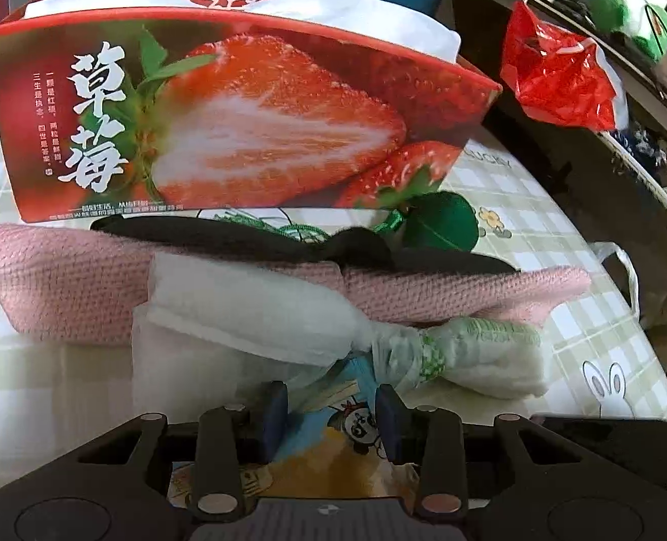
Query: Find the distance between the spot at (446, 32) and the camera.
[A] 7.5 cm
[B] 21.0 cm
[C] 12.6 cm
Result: B
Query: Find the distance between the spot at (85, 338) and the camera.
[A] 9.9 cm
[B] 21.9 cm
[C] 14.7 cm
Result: C
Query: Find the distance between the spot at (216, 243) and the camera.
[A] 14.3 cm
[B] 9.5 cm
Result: A
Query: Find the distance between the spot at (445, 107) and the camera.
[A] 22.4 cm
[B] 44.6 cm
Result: A
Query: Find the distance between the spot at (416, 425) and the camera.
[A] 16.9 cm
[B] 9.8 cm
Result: B
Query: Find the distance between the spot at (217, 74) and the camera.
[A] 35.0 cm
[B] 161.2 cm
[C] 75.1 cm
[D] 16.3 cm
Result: D
